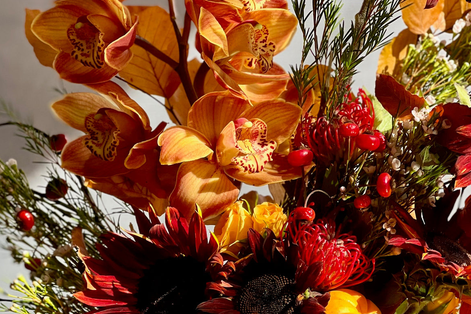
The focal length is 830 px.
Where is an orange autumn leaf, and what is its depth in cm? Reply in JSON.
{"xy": [147, 63], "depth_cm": 71.9}
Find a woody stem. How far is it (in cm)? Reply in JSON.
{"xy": [179, 38], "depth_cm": 70.0}
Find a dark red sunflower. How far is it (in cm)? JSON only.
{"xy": [151, 284], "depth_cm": 62.1}
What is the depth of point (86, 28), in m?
0.653
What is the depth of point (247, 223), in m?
0.635
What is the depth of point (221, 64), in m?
0.654
